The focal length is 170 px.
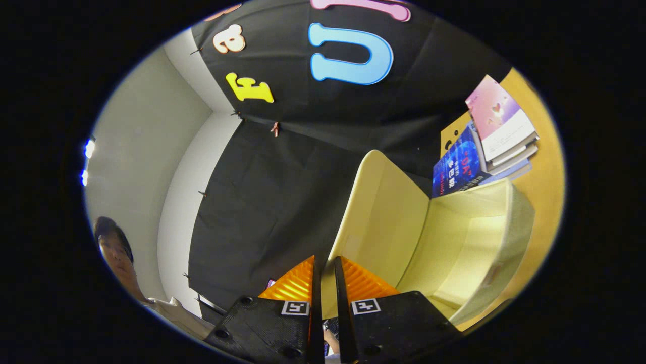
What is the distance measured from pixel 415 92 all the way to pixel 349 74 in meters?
0.286

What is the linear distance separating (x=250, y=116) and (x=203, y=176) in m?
1.017

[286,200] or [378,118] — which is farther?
[286,200]

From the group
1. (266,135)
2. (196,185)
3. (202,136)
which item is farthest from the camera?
(202,136)

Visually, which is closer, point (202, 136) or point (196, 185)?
point (196, 185)

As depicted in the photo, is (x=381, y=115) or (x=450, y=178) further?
(x=381, y=115)

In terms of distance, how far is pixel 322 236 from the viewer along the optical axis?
3.063 feet

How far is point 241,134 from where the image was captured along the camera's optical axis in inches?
52.85

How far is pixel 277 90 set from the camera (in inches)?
31.55

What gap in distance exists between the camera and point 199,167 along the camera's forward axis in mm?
1645

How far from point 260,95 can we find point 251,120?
549 mm

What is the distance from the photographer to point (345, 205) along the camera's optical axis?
0.978 meters

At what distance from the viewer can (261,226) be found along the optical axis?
3.265 ft

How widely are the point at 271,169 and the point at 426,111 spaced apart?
1.062m

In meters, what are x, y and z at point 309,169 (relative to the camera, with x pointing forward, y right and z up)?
(1.097, -0.123, 0.149)

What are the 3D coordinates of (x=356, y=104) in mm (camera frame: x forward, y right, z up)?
(736, 148, 488)

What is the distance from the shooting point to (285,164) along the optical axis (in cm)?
114.3

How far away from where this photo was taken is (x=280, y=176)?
1116 millimetres

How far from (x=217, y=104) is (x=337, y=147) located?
216.2cm

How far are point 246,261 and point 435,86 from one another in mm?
1463

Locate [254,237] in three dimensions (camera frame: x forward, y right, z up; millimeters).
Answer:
(971, -482, -367)

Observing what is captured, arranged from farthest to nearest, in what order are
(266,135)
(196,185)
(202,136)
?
(202,136), (196,185), (266,135)

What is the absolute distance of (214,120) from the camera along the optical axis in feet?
6.247
